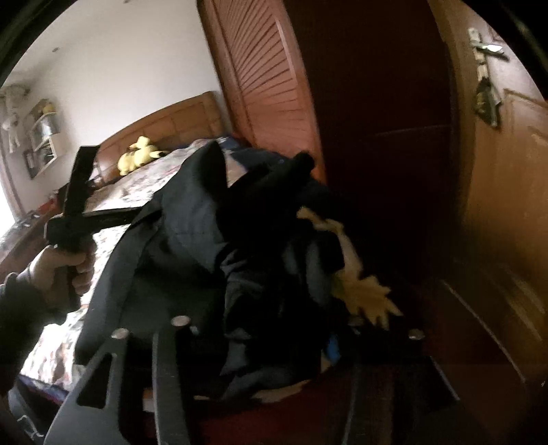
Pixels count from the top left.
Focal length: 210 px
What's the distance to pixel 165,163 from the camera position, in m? ~1.473 m.
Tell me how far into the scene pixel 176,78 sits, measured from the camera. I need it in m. ~1.554 m.
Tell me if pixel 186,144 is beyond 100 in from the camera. No.
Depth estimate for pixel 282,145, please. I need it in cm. ~66.9 cm.
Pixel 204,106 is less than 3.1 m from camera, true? Yes.
